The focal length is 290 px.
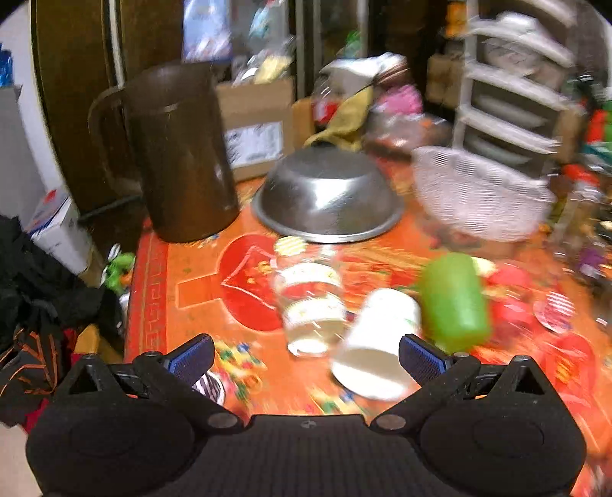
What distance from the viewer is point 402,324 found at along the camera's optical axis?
0.714ft

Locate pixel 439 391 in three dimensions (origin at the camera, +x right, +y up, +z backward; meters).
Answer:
(0.039, -0.035, -0.071)

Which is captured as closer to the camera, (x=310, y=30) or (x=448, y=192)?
(x=448, y=192)

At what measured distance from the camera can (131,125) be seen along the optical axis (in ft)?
0.937

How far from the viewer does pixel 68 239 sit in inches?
28.96

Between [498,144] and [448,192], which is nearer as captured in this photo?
[448,192]

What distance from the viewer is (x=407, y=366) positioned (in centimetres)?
12.6

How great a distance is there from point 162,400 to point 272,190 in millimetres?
388

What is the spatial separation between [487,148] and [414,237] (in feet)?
1.004

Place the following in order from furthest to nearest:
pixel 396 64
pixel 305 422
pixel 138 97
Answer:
pixel 396 64 → pixel 138 97 → pixel 305 422

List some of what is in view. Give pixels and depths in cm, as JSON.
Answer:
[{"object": "brown jug", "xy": [180, 157], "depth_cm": 33.2}, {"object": "white paper cup", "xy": [377, 340], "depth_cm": 19.5}, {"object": "green cup", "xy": [453, 302], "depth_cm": 23.5}]

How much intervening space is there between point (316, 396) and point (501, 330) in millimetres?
192

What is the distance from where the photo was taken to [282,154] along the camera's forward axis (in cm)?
53.3

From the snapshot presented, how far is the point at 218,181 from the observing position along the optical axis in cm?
39.0

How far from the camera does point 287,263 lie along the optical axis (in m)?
0.331

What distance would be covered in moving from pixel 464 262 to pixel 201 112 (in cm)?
36.3

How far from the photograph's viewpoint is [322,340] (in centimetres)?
24.3

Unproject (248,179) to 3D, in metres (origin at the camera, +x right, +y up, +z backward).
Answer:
(-0.112, 0.181, -0.538)
